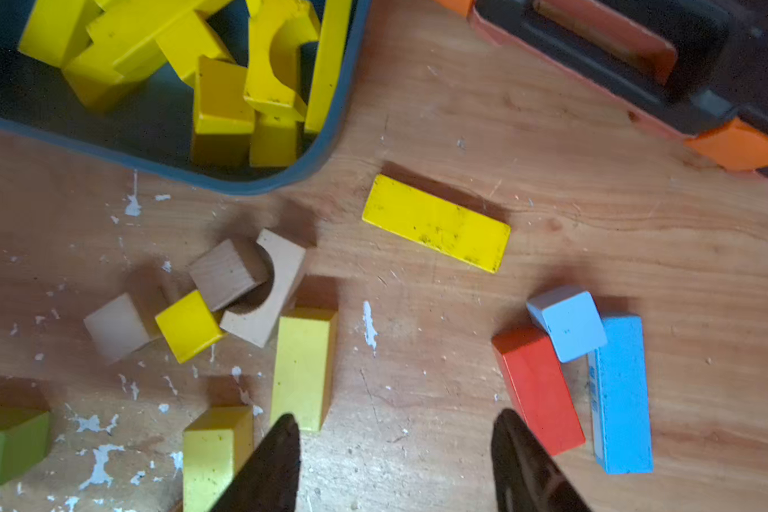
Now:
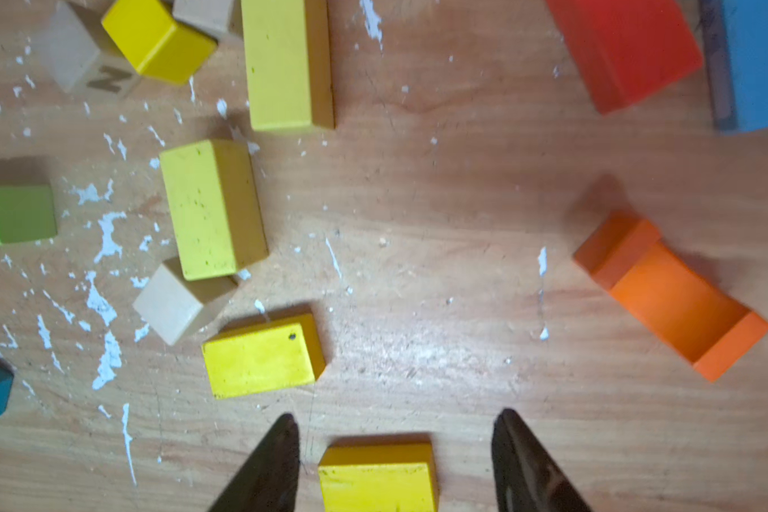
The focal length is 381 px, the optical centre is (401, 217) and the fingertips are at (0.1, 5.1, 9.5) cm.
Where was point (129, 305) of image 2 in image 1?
out of view
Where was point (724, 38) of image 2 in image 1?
[600, 416]
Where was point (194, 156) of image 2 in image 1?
[216, 441]
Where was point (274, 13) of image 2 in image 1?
[304, 346]
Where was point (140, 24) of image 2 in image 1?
[189, 328]
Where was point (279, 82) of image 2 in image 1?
[299, 397]
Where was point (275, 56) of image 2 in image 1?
[299, 376]
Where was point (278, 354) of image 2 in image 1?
out of view
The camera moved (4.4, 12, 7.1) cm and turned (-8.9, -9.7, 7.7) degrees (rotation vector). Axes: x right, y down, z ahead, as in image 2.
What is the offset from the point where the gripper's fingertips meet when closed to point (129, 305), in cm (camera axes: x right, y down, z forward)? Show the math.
Same point in image 1: out of view, so can't triangulate
Depth: about 22.7 cm
Right of the camera: about -16.2 cm
Down from the camera: about 4.9 cm
From the fingertips = (right, down, depth) - fingertips = (-16.2, 4.9, 22.7) - (0.1, 5.1, 9.5) = (-16.3, -0.2, 13.2) cm
Between the fingers? no
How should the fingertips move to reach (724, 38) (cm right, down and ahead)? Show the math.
Same point in image 1: (600, 416)
Lens distortion: small, but non-square pixels can throw off triangulation
Depth: about 14.8 cm
Right of the camera: about 12.6 cm
Down from the camera: about -6.5 cm
From the fingertips = (right, down, depth) - fingertips = (12.6, -6.5, 14.8) - (0.1, 5.1, 9.5) = (12.5, -11.6, 5.3) cm
Between the fingers? no
